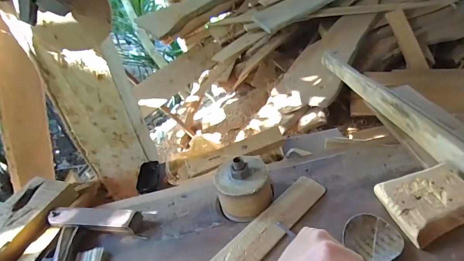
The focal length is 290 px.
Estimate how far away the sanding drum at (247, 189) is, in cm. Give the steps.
Endpoints: (243, 155), (243, 222)
True span ~ 12.6 cm
Span in pixels = 222 - 155 = 67 px
Depth = focal length * true span / span in pixels = 290 * 12.6 / 67 = 54.5 cm
